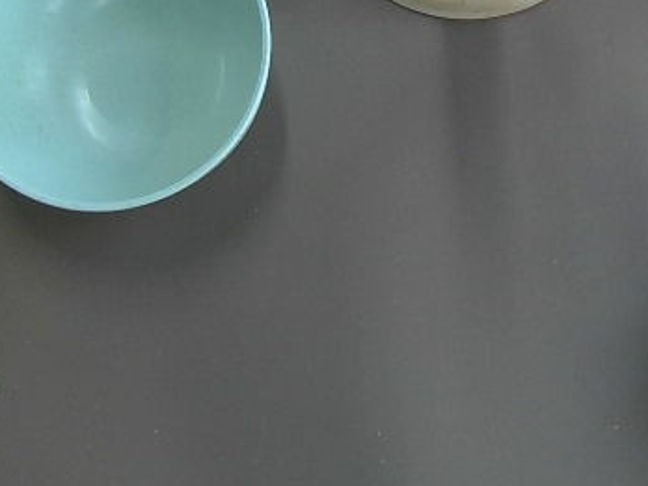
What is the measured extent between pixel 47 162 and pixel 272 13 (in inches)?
4.77

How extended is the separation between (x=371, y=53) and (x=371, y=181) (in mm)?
61

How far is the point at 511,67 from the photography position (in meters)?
0.393

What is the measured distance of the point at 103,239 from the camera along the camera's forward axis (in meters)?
0.413

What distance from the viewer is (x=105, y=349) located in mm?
411

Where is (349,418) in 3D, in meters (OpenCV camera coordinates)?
(0.012, 0.078, 0.398)

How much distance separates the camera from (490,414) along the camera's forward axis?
1.281ft

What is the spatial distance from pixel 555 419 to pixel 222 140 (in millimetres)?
192

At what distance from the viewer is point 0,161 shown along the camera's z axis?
36.3 cm

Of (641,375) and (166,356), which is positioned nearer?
(641,375)

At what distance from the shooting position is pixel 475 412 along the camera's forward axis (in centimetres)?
39.1

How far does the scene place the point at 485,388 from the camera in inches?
15.39

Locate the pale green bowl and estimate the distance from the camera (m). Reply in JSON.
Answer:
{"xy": [108, 49], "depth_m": 0.401}

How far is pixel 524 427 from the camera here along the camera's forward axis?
15.30 inches

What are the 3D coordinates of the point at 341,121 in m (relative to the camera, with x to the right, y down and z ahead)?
(0.008, -0.057, 0.401)

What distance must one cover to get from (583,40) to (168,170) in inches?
7.82
